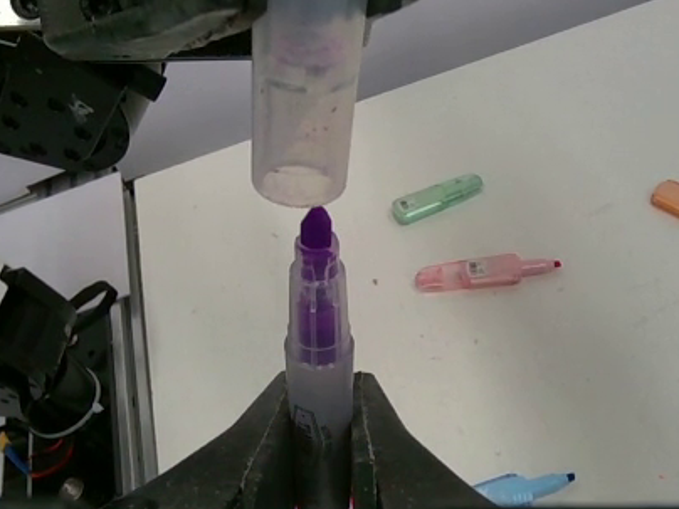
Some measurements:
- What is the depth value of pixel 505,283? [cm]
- 53.1 cm
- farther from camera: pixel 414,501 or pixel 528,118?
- Pixel 528,118
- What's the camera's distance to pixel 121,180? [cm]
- 74.7 cm
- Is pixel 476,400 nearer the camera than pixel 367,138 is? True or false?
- True
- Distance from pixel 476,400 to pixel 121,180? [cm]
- 47.7 cm
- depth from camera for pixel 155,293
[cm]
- 61.9 cm
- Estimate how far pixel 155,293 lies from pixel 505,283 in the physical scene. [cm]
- 31.9 cm
